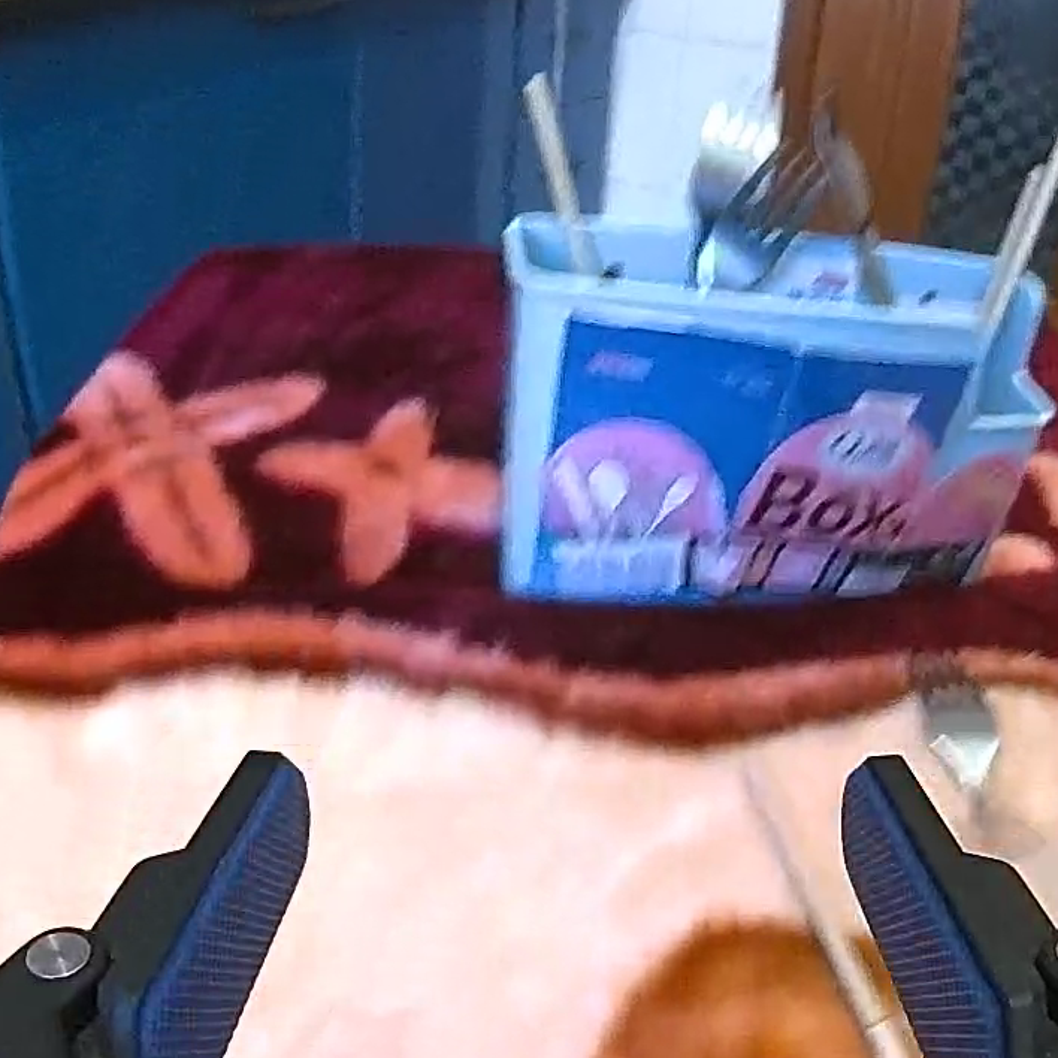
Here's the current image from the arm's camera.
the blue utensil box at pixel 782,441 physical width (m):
0.118
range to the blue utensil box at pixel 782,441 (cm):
26.6
